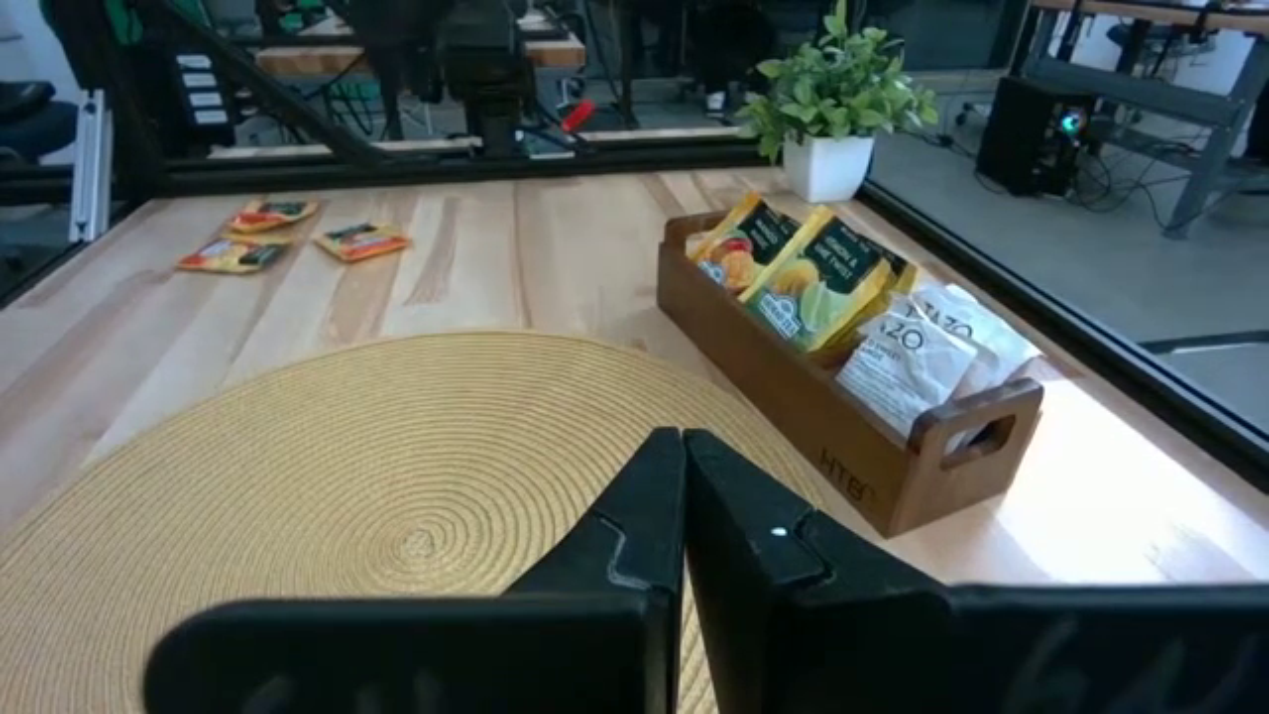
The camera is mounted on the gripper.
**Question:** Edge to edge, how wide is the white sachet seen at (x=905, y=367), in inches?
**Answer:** Around 2.1 in, I'd say.

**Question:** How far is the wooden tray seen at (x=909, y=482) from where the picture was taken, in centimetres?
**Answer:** Roughly 27.7 cm.

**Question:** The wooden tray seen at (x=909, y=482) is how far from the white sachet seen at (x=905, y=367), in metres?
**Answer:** Somewhere around 0.054 m.

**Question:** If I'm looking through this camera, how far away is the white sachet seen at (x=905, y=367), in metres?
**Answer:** The depth is 0.297 m.

